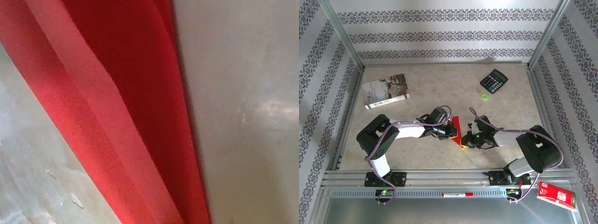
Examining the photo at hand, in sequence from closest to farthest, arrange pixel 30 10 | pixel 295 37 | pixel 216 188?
pixel 295 37, pixel 216 188, pixel 30 10

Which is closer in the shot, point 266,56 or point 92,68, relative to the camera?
point 266,56

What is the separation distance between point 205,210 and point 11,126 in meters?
0.105

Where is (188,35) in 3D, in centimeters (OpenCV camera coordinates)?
(0.7, -1.3, 6.4)

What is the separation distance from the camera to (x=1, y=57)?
0.450 ft

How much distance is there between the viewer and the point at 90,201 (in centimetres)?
12.1

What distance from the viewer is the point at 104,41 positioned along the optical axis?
7.7 centimetres

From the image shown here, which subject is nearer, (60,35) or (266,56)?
(266,56)

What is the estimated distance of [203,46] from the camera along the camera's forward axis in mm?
62

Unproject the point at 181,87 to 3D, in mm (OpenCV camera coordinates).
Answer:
(6, -4, 68)

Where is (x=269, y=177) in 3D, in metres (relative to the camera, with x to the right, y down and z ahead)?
(0.019, 0.011, 0.061)

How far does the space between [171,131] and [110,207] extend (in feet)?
0.156

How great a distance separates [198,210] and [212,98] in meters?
0.025

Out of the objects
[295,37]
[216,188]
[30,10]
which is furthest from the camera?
[30,10]

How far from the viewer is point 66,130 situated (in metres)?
0.111

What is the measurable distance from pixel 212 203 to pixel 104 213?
0.050 meters

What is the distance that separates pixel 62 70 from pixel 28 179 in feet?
0.256

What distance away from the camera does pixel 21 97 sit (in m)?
0.135

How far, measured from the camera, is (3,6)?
115 mm

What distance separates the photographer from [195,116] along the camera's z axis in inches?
2.75

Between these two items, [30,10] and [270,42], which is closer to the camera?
[270,42]

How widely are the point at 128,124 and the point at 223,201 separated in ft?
0.081

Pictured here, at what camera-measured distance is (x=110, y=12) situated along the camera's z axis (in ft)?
0.241
